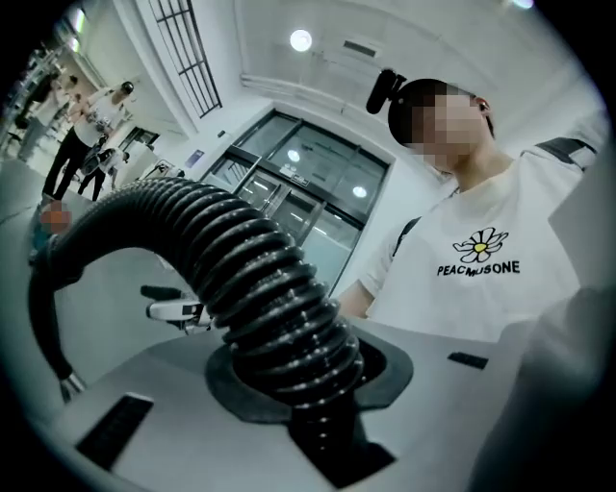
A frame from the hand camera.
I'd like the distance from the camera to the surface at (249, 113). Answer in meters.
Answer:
Close to 2.939 m.
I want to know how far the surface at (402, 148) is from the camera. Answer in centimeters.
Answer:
Depth: 301.8 cm.
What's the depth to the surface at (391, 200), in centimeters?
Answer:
It's roughly 288.7 cm from the lens.
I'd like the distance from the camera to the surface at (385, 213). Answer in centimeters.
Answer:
Somewhere near 282.3 cm.
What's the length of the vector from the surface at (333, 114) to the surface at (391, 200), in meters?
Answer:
They're about 2.755 m apart.
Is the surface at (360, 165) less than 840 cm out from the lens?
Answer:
Yes.
